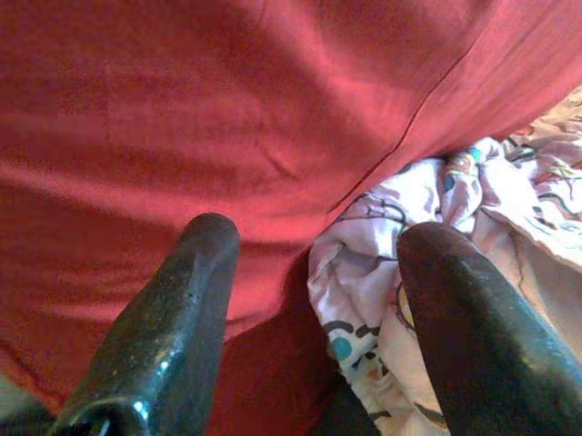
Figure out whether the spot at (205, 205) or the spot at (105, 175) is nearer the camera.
Pretty sure it's the spot at (105, 175).
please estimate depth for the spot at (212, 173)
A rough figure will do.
I'd say 6 inches.
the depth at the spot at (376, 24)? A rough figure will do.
Depth: 5 inches.
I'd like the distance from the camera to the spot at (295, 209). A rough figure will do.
The camera is 9 inches from the spot at (295, 209).
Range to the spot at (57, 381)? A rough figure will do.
Maybe 10 inches.
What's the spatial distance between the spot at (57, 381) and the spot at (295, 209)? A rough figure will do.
Just about 9 inches.
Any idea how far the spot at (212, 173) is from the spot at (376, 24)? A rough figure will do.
They're about 3 inches apart.
